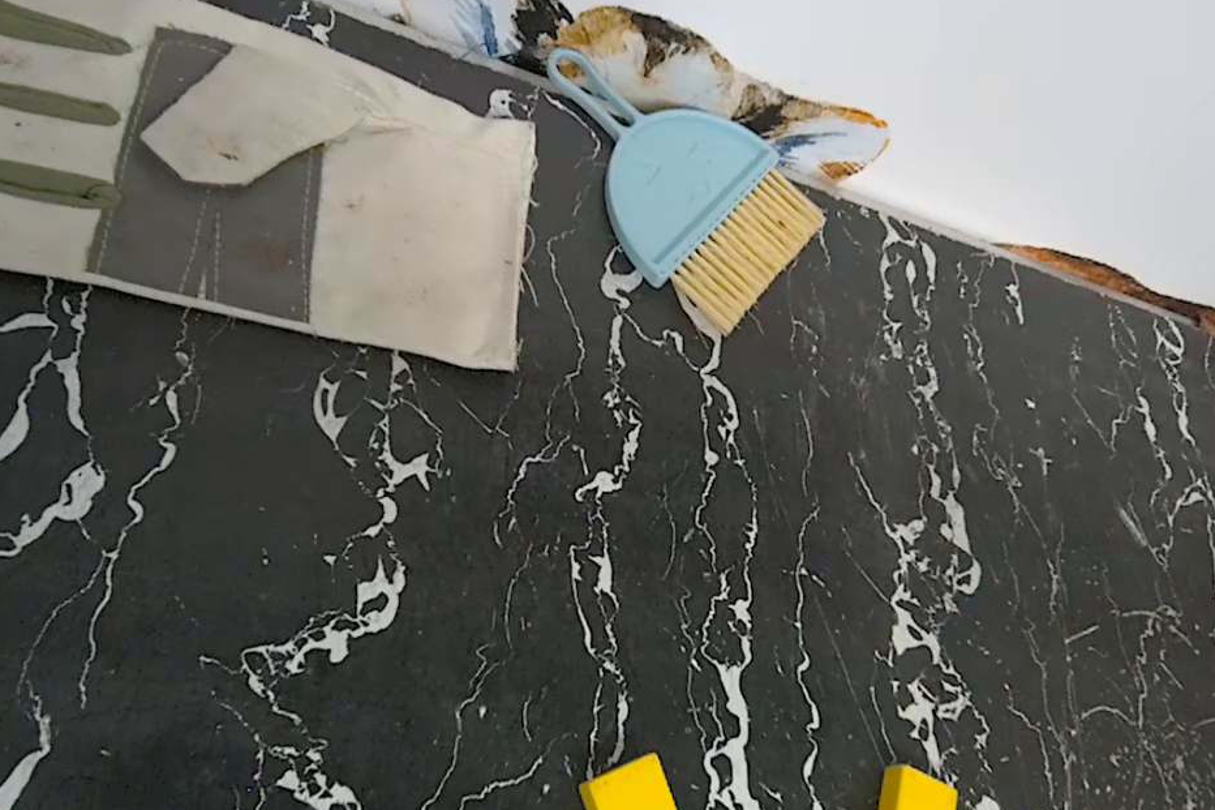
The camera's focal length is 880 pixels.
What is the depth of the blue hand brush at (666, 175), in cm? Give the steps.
Real span ~ 15.2 cm
Edges: (547, 72), (779, 273)
Apparent span = sqrt((779 - 547)**2 + (273 - 72)**2) = 307 px
Distance = focal length * real span / apparent span = 880 * 15.2 / 307 = 43.6 cm
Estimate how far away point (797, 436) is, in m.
0.43
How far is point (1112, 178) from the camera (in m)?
0.52
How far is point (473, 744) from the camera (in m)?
0.32
